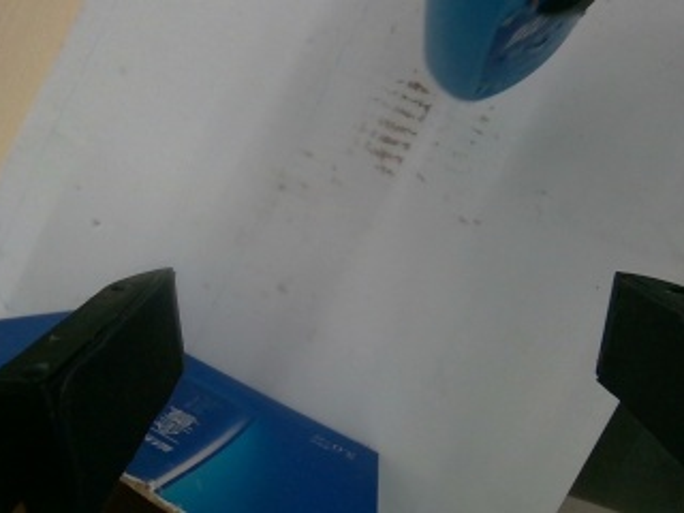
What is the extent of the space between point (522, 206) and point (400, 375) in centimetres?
15.4

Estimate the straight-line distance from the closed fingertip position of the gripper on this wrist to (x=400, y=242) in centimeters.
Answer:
23.5

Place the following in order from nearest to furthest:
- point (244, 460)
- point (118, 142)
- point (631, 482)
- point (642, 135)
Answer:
1. point (244, 460)
2. point (642, 135)
3. point (118, 142)
4. point (631, 482)

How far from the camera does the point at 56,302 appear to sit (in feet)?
1.195

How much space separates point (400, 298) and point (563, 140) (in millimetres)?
166

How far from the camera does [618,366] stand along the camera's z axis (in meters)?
0.089

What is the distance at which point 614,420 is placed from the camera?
1.496 ft

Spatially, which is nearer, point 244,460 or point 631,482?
point 244,460

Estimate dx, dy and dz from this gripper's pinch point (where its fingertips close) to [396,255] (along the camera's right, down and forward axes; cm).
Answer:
(3.1, -0.8, 23.2)

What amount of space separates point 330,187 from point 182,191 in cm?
11.4

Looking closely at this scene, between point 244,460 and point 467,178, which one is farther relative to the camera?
point 467,178

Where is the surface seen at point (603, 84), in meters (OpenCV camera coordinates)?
(0.191, -0.125, 0.336)

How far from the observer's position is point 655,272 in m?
0.335

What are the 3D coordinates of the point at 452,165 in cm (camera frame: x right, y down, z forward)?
(8.1, -6.7, 34.3)

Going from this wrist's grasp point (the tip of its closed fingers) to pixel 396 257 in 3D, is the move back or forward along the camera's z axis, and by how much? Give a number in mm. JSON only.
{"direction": "forward", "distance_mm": 232}

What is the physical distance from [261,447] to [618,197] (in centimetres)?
30.1

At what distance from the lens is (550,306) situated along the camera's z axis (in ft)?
1.114

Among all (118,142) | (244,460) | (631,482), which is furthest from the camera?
(631,482)

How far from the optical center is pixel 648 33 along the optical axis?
1.097ft

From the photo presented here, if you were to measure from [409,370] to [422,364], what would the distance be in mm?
11

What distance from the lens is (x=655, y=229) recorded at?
335 millimetres

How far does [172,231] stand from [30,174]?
4.92 inches

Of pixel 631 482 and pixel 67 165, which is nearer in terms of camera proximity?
pixel 67 165

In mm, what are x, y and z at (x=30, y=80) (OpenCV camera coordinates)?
(-249, -141, 369)

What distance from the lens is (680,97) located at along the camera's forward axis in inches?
13.11

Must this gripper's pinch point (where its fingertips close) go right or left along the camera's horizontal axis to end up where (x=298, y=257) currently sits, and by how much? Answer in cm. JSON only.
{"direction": "left", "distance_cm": 4.3}

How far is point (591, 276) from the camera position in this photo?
337 mm
